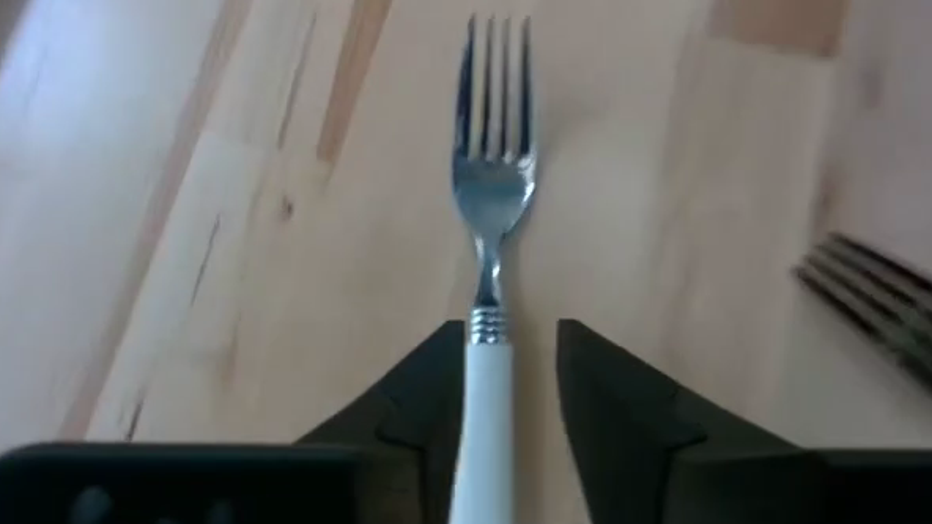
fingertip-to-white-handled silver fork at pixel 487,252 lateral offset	0.6 centimeters left.
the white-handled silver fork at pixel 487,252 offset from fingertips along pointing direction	2.7 centimeters.
